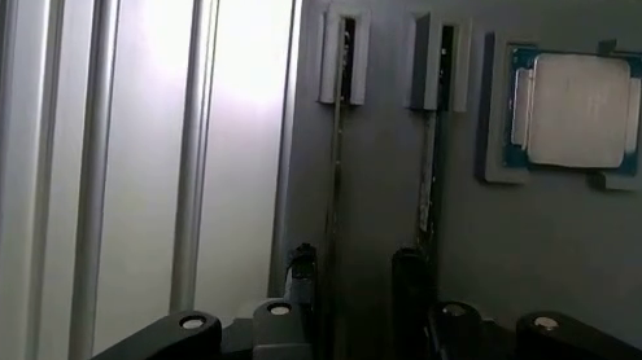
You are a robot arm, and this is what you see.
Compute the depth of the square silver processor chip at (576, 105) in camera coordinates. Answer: 18.8 cm
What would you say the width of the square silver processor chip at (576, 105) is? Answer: 4.8 cm
